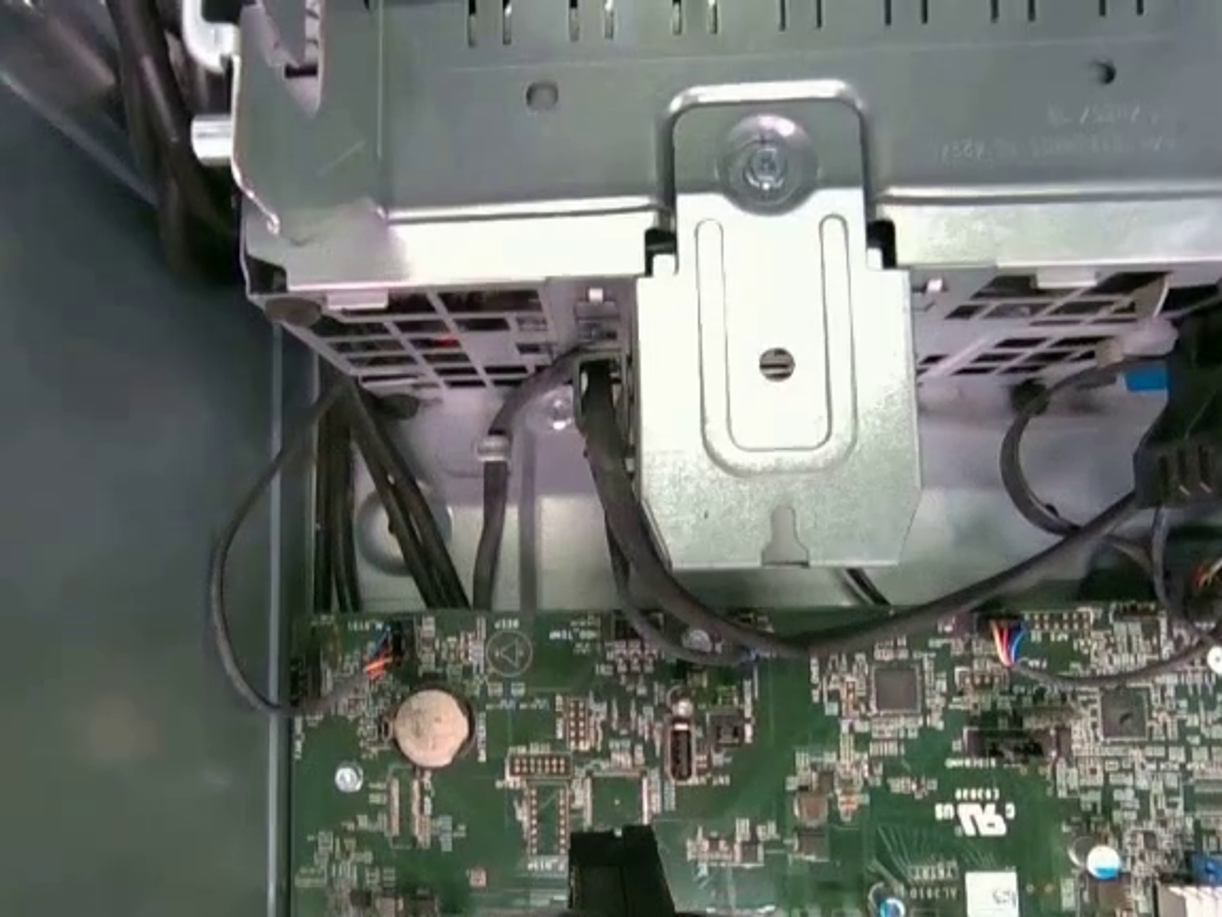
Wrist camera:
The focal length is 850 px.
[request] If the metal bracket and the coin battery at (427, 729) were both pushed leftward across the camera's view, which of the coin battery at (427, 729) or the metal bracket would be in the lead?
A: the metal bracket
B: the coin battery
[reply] B
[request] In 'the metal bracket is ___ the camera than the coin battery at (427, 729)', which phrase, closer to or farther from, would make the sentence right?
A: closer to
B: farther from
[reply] A
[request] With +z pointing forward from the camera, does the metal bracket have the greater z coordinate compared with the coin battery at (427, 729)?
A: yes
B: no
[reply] B
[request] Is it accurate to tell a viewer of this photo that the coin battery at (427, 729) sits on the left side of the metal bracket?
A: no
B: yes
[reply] B
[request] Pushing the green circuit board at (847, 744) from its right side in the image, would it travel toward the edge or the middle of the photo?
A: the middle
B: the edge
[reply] A
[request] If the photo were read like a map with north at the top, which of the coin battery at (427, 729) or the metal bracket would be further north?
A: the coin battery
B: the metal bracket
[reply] B
